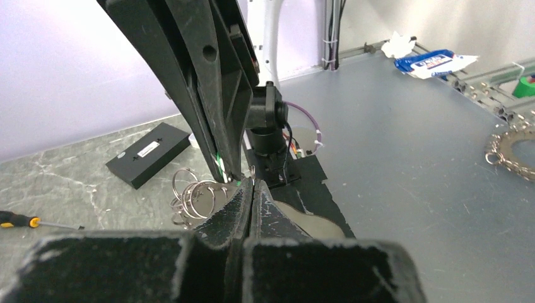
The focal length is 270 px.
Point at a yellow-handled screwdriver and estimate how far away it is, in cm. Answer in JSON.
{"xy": [17, 221], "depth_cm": 50.1}
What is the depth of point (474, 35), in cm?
110.8
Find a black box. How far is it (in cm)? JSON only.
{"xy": [136, 164], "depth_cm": 55.7}
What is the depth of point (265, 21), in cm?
43.9
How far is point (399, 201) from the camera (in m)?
0.438
